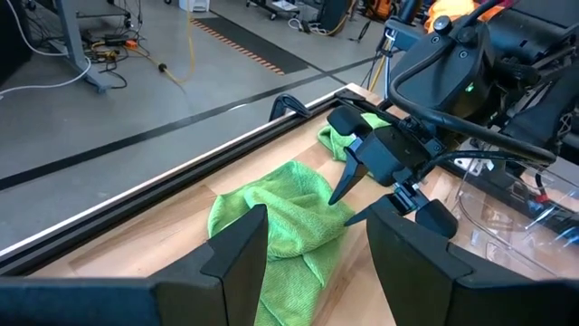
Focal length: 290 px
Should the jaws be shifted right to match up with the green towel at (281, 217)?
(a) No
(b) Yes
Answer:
a
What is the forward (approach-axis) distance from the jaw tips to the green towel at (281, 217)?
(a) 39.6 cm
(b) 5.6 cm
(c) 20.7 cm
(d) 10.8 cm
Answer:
c
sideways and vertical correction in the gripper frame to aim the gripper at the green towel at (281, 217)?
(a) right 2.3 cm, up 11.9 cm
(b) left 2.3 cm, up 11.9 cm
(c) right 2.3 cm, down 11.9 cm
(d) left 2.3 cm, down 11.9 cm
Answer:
d
